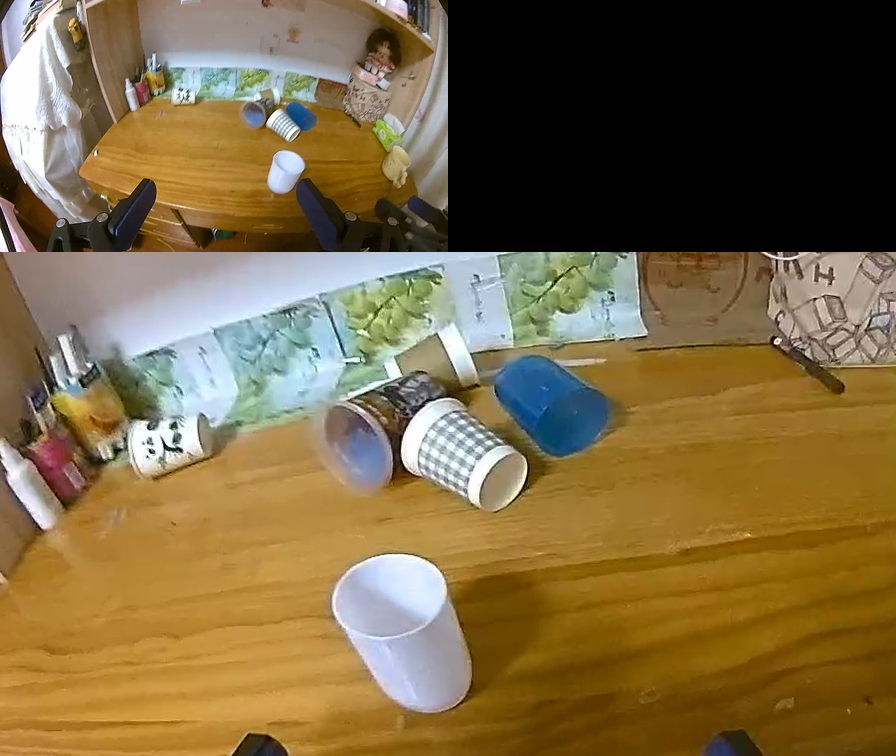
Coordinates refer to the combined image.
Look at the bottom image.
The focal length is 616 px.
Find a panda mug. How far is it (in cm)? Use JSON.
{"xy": [169, 445], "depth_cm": 60.0}
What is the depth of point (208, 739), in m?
0.386
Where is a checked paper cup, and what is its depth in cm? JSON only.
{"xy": [465, 460], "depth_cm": 45.7}
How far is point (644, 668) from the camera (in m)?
0.370
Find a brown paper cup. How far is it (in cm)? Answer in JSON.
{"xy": [435, 360], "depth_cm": 57.9}
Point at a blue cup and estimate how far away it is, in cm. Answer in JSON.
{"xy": [552, 405], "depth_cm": 48.4}
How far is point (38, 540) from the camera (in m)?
0.619
